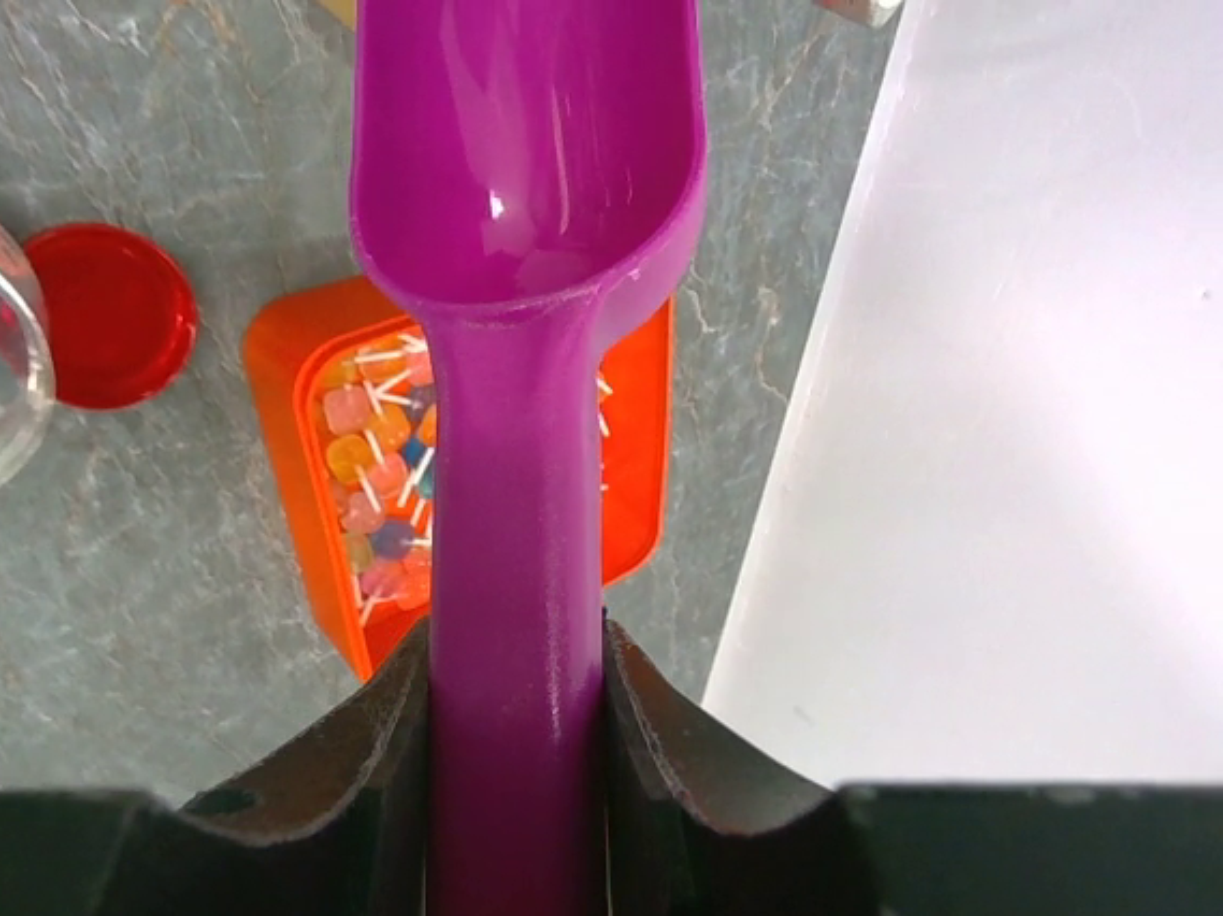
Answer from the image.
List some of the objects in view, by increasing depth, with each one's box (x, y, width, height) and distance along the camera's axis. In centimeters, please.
- red lid: [24, 224, 174, 187], 30.0 cm
- orange plastic container: [245, 277, 428, 402], 31.1 cm

